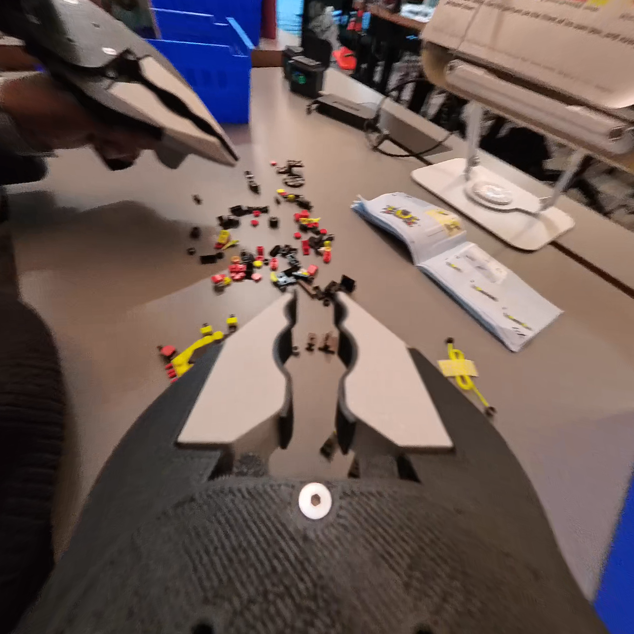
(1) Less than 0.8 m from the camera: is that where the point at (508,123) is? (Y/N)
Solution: N
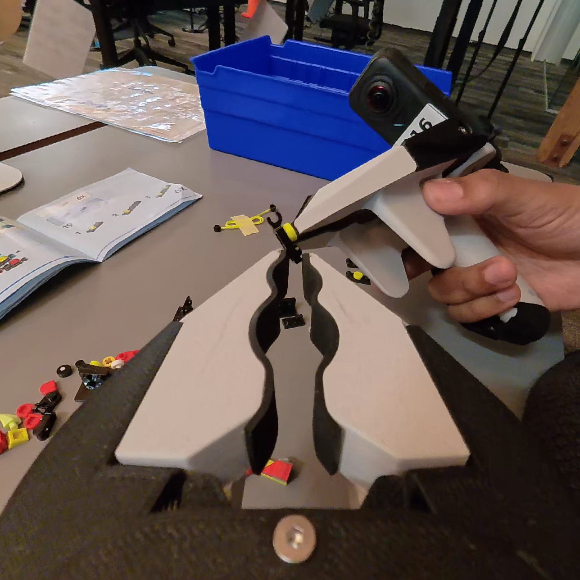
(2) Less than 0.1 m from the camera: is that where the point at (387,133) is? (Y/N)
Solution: N
